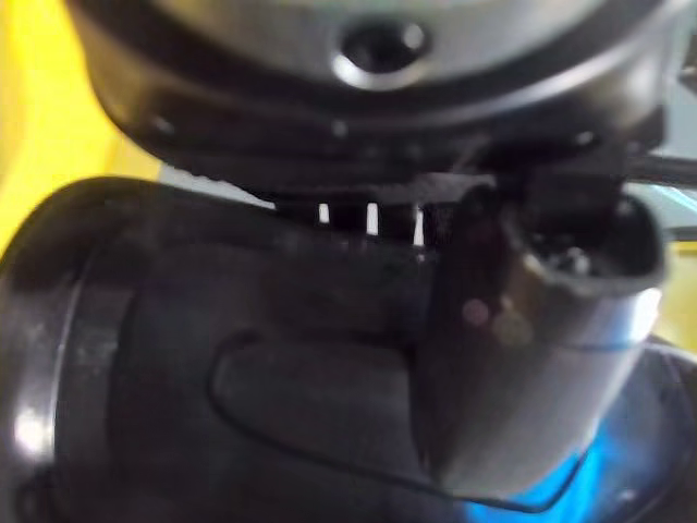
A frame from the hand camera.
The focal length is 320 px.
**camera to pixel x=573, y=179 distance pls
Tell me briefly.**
The image puts pixel x=573, y=179 at a depth of 50 mm.

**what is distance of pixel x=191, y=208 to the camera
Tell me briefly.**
Looking through the camera, pixel x=191, y=208 is about 100 mm away.

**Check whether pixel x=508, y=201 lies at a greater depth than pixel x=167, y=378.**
no

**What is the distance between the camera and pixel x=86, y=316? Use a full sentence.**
Seen from the camera, pixel x=86, y=316 lies at a depth of 95 mm.

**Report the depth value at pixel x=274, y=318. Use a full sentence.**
Relative to the camera, pixel x=274, y=318 sits at a depth of 91 mm.

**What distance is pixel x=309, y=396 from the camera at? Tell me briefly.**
The depth of pixel x=309, y=396 is 97 mm.

